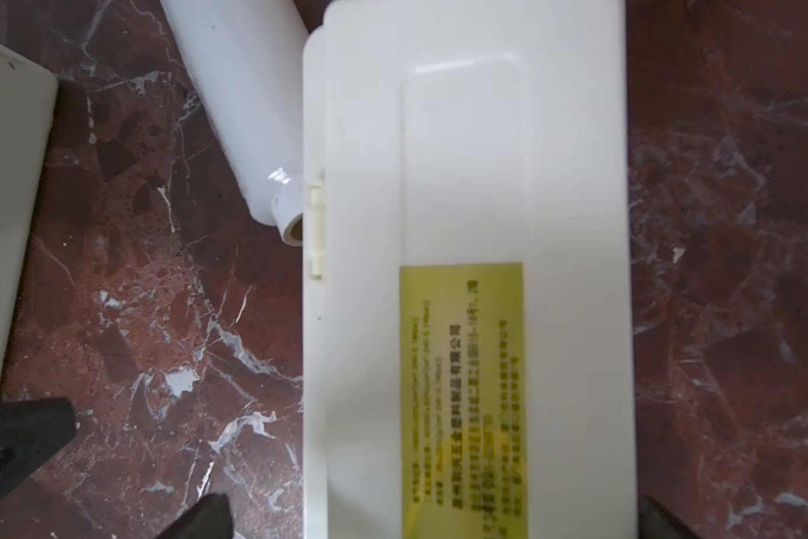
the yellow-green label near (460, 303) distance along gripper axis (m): 0.020
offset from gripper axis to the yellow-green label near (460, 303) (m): right by 0.008, up by 0.042
